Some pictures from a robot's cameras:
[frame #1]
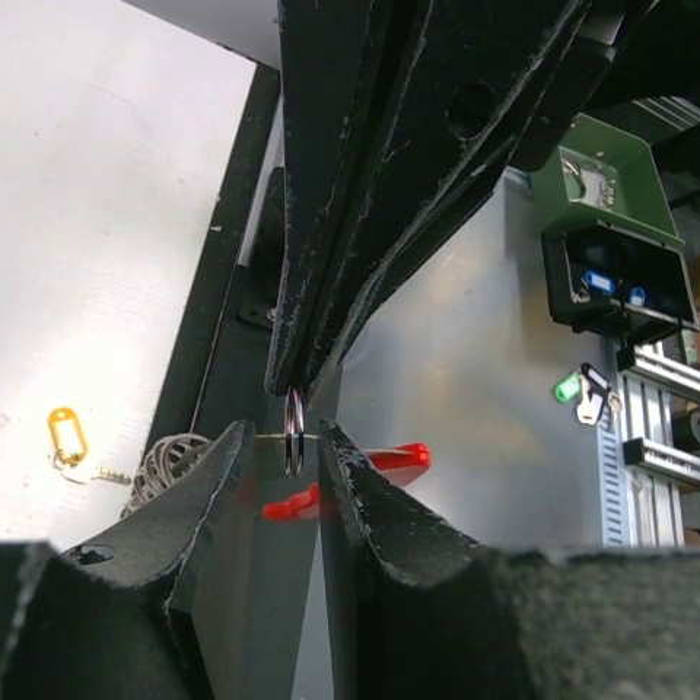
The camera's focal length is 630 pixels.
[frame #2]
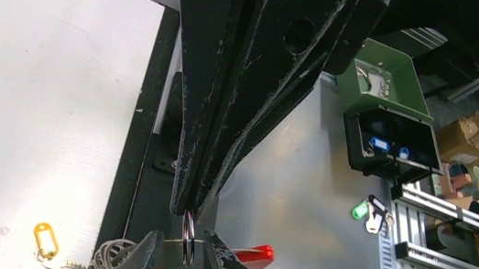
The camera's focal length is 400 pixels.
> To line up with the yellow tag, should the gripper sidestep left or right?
Left
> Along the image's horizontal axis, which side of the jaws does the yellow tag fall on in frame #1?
Left
